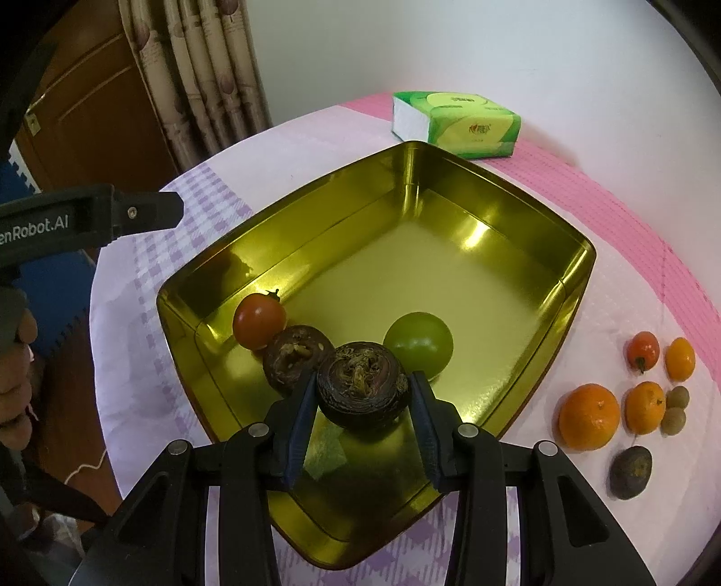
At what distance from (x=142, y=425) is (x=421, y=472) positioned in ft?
0.603

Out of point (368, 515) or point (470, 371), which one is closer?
point (368, 515)

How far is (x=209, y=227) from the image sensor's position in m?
0.231

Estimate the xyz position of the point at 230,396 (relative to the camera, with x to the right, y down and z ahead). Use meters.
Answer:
(-0.080, 0.055, 0.147)

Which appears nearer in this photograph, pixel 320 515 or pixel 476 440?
pixel 476 440

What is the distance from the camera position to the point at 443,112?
0.733 feet

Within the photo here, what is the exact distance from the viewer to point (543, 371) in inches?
3.85

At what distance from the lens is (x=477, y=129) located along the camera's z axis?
24.2 centimetres

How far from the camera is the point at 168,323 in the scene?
130 millimetres

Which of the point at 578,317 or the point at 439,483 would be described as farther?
the point at 578,317

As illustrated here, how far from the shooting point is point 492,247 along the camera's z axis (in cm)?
19.7

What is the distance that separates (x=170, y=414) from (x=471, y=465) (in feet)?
0.579

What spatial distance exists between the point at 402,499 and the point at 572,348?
14.7 centimetres

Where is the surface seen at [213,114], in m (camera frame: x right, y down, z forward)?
(-0.542, -0.695, 0.721)

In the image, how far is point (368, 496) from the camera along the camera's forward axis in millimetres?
116

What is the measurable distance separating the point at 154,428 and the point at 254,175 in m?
0.274

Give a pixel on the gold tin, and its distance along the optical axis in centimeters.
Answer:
(518, 217), 17.7 centimeters

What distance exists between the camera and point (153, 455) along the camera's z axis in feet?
0.404
